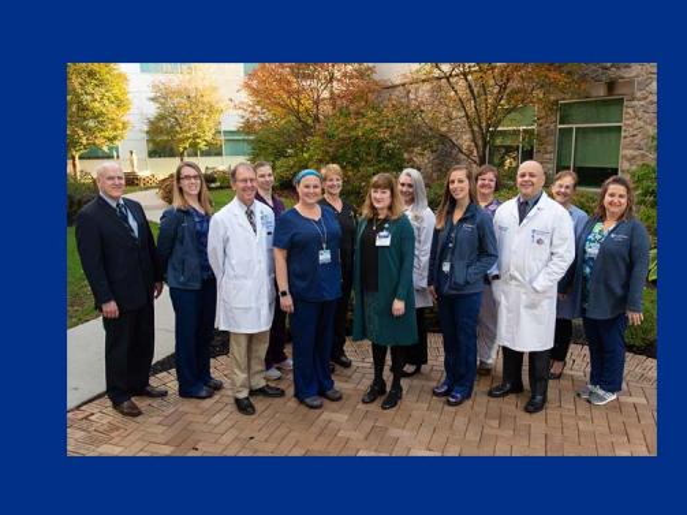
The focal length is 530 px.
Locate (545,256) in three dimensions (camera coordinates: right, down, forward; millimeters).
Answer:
(1574, -11, 4084)

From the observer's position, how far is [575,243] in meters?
4.40

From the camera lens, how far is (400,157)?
12150 mm

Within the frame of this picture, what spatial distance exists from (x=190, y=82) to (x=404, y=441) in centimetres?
2756

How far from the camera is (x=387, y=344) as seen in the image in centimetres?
429

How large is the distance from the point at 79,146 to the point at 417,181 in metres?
19.8

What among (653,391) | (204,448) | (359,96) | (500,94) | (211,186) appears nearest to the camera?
(204,448)

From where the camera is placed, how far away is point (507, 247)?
167 inches

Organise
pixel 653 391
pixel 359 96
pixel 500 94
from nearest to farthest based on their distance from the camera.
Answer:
pixel 653 391 → pixel 500 94 → pixel 359 96

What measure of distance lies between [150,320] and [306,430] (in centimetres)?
166

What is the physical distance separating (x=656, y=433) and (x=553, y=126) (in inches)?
378

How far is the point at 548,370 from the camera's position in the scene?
4.45 m

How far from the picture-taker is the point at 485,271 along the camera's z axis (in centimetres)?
410

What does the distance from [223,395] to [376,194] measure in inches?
88.8

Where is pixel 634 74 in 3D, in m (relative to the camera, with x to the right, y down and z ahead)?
(5.80, -3.65, 10.40)

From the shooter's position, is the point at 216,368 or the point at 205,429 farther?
the point at 216,368

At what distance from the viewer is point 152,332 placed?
464 centimetres

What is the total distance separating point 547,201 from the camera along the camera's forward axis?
4.09m

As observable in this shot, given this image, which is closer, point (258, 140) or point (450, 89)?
point (450, 89)

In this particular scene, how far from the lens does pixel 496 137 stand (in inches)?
517

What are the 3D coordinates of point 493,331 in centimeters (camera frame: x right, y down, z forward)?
(142, 70, 498)

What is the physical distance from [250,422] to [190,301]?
1.10 metres

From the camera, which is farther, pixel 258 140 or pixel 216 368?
pixel 258 140
